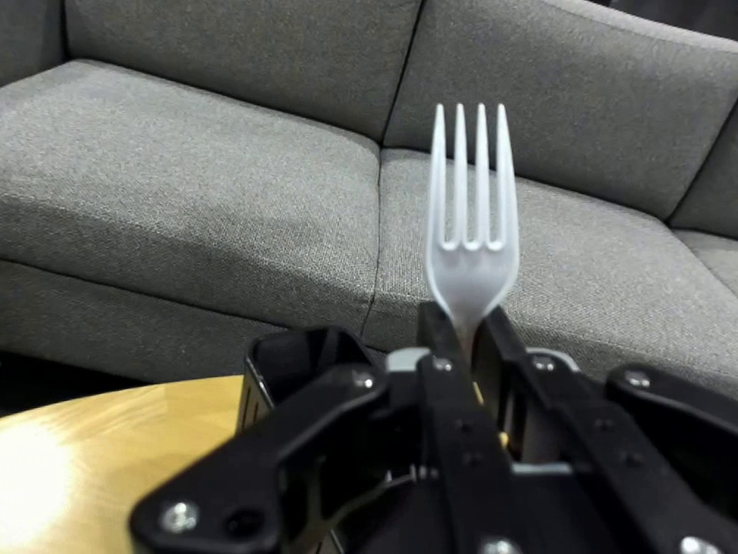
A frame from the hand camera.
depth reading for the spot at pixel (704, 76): 119.4cm.
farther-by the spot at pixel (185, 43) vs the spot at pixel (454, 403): 104.4cm.
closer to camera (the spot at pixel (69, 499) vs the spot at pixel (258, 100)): The spot at pixel (69, 499).
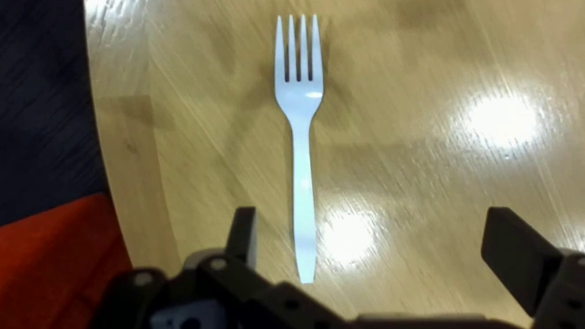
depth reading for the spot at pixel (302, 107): 22.7cm.
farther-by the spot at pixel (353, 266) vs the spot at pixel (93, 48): 5.2cm.
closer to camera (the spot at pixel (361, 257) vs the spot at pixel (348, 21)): The spot at pixel (348, 21).
